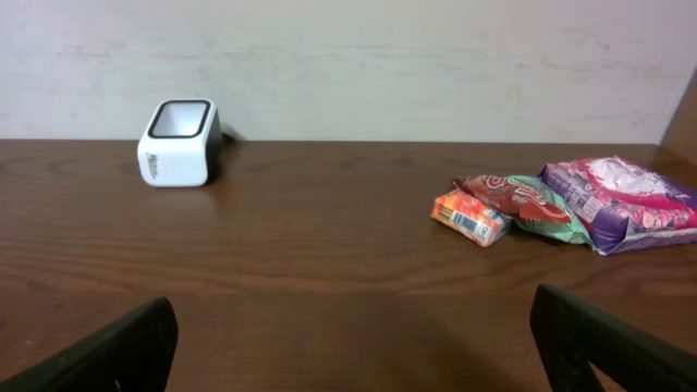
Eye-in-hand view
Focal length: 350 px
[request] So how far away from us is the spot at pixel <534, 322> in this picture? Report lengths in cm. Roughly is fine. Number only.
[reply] 9
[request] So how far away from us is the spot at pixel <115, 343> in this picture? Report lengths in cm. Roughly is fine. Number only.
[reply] 7
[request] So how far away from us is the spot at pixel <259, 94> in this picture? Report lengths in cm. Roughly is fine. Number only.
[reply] 58
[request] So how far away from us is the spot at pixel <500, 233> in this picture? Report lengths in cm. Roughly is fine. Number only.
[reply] 38
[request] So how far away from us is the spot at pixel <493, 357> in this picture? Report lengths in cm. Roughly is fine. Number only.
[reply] 27
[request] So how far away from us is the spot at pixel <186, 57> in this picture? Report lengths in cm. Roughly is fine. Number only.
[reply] 55
